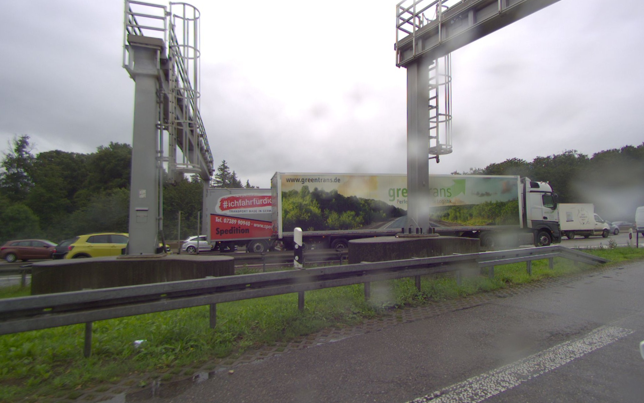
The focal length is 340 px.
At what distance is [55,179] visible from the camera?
80.1 metres

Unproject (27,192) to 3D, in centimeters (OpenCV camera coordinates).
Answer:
(-6580, -191, 7717)

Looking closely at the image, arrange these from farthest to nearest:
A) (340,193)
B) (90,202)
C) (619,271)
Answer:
(90,202)
(340,193)
(619,271)

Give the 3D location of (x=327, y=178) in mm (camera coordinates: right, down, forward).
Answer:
(286, -1055, 16290)

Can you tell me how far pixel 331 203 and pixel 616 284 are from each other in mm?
10749

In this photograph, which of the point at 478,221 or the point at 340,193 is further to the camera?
the point at 478,221

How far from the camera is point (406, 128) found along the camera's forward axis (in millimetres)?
9570

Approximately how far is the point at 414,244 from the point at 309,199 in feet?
26.9

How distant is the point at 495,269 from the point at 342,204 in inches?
311

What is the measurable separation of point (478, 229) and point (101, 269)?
17.0 meters

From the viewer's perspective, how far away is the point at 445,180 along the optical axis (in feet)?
58.7

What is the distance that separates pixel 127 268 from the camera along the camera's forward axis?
27.2ft

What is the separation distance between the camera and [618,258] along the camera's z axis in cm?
1174

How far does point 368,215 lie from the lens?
16692mm

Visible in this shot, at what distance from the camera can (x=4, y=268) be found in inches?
387

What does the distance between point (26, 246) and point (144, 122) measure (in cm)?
2208

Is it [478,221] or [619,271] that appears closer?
[619,271]

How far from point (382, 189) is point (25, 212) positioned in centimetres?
6989

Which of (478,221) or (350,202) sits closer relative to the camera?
(350,202)

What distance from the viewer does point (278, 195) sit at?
15668 mm

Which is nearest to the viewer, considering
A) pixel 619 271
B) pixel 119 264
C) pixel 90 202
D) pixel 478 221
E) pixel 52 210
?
pixel 119 264

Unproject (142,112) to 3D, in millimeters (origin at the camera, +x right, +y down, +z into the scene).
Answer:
(-4674, -2222, 8990)

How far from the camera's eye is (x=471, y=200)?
18.2 m
